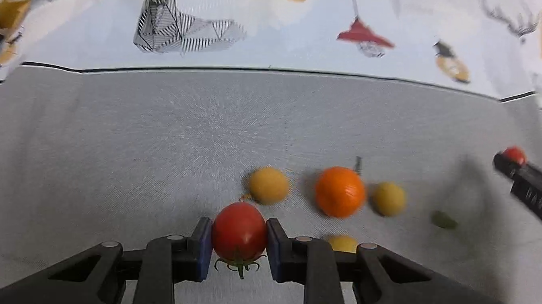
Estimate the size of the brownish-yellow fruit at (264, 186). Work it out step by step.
True span ≈ 3.1 cm
Endpoints: (249, 191), (288, 179)
Apparent span = √((288 - 249)² + (191 - 179)²) = 41 px
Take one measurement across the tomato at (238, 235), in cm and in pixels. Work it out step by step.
True span ≈ 2.7 cm
Endpoints: (215, 218), (262, 253)
Apparent span = √((262 - 215)² + (253 - 218)²) = 59 px
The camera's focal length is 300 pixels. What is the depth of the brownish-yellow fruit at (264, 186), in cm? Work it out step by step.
Distance from the camera = focal length × true span / apparent span = 300 × 3.1 / 41 = 22.7 cm
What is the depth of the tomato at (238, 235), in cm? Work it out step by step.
Distance from the camera = focal length × true span / apparent span = 300 × 2.7 / 59 = 13.7 cm
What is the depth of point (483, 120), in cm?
28.8
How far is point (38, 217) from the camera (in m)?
0.20
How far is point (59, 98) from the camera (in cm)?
26.0
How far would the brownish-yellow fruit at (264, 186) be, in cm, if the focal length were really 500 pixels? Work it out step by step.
Distance from the camera = focal length × true span / apparent span = 500 × 3.1 / 41 = 37.8 cm
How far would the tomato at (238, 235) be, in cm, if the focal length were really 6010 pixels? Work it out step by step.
Distance from the camera = focal length × true span / apparent span = 6010 × 2.7 / 59 = 275.0 cm
